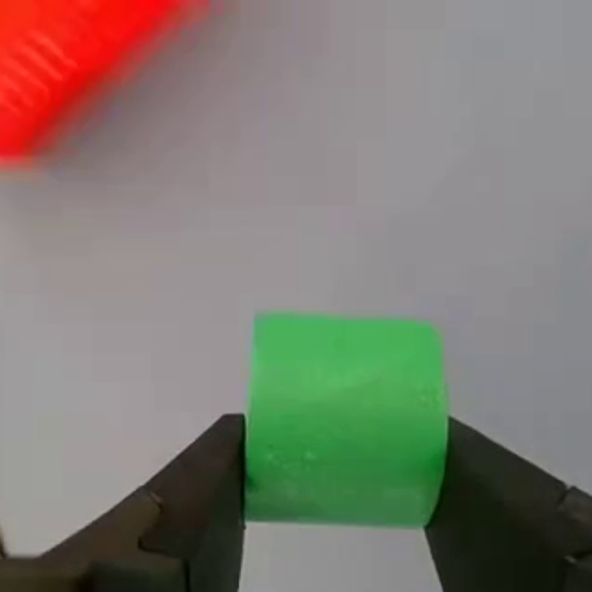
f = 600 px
breadth of the green block at (348, 407) (cm):
3.0
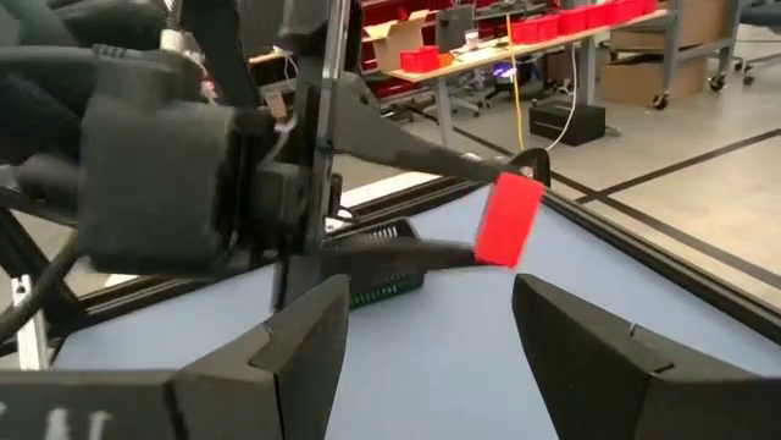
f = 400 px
breadth of the red block at (519, 191) (cm):
1.7
